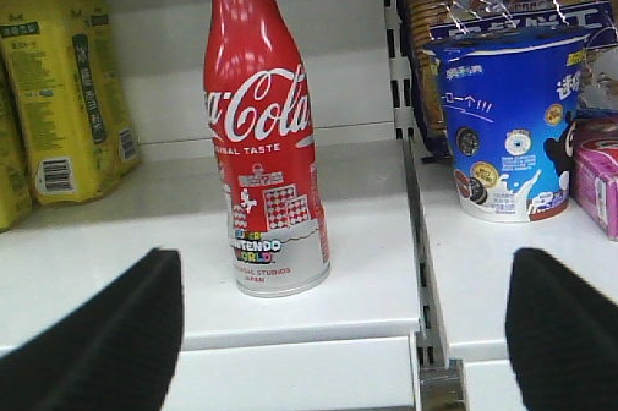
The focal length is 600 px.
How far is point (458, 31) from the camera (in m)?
0.484
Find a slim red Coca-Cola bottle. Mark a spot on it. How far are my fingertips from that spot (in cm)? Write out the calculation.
Where the fingertips would meet: at (346, 292), depth ~ 12.0 cm
Slim red Coca-Cola bottle: at (256, 92), depth ~ 28.3 cm
Ahead = object depth - fingertip depth = 28.3 - 12.0 = 16.3 cm
Right of the fingertips ~ -4.2 cm
Down from the fingertips ~ -5.3 cm
Total distance = sqrt(ahead**2 + right**2 + down**2) = sqrt(16.3**2 + (-4.2)**2 + (-5.3)**2) = 17.6 cm
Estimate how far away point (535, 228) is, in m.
0.351
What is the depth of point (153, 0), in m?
0.587
